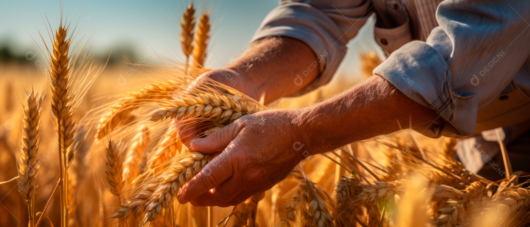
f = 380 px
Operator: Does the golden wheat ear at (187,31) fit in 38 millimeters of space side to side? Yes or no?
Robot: yes
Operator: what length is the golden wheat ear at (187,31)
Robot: 85 millimeters
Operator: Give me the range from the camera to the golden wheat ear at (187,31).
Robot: 531 millimeters
